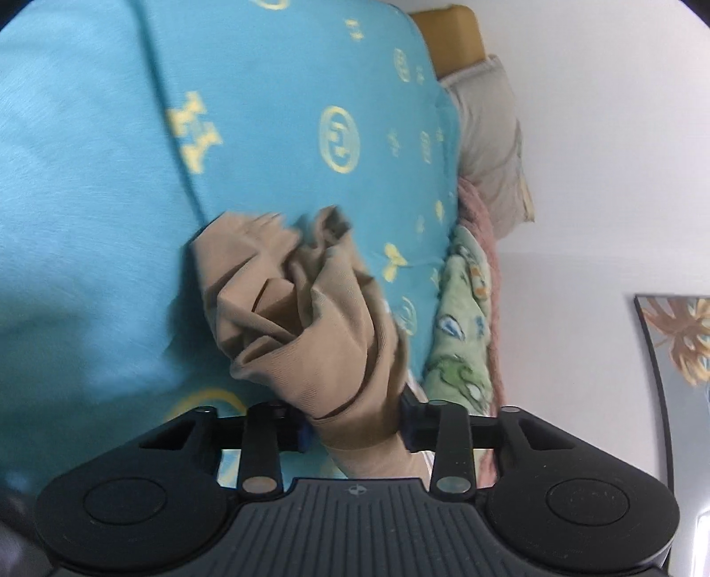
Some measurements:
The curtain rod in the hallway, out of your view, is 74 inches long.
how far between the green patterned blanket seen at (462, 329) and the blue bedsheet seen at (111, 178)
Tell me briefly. About 73.9 cm.
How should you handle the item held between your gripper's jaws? Grip it firmly and lift slowly.
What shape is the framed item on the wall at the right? It appears to be rectangular.
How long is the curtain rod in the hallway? 74 inches
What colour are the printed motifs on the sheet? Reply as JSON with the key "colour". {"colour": "yellow"}
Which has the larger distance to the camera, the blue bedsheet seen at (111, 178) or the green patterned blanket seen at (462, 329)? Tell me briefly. The green patterned blanket is further away.
